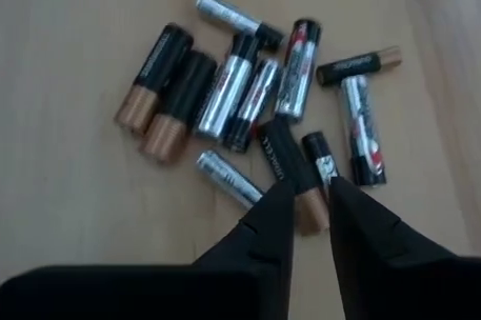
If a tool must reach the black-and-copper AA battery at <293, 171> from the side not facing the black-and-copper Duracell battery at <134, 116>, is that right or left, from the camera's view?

Right.

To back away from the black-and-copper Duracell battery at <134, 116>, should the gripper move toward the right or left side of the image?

Right.

